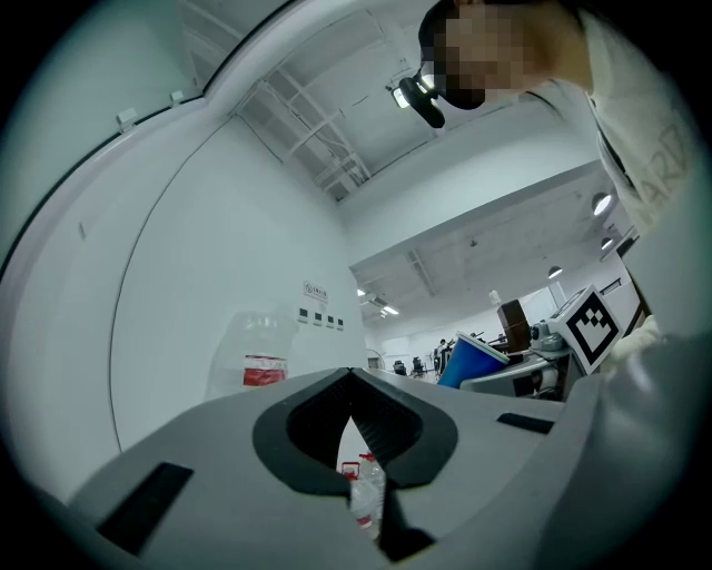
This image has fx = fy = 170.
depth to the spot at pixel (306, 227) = 1.46 metres
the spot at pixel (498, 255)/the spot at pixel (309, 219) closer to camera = The spot at pixel (309, 219)
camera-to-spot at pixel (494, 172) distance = 1.21 metres
